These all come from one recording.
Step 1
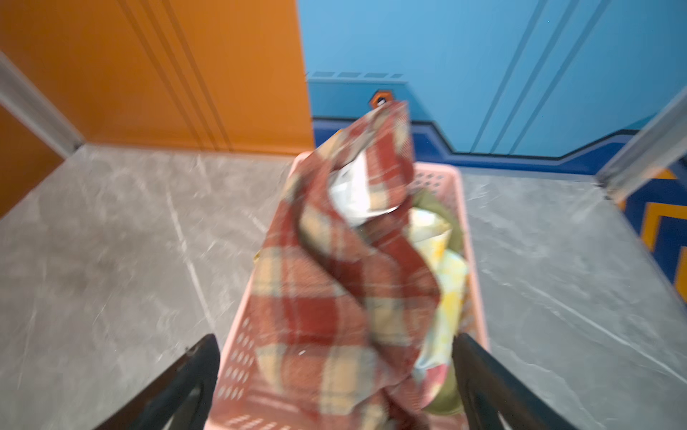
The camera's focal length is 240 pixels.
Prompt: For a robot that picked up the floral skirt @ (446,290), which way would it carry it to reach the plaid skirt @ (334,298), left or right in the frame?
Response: Left

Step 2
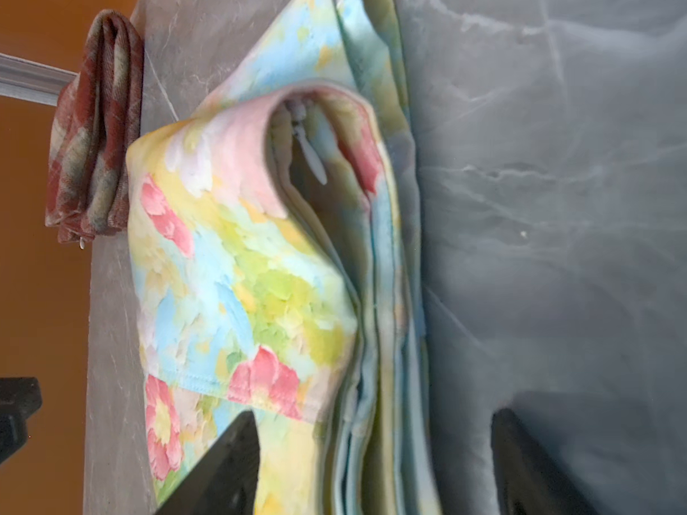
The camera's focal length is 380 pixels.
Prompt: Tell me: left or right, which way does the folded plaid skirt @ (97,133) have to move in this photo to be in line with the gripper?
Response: Right

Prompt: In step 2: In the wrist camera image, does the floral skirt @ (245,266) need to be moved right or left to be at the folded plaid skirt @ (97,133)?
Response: Left

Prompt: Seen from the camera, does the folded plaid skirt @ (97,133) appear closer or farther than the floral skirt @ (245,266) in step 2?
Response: Farther

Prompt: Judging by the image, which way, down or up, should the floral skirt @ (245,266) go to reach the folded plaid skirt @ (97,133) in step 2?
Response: Up

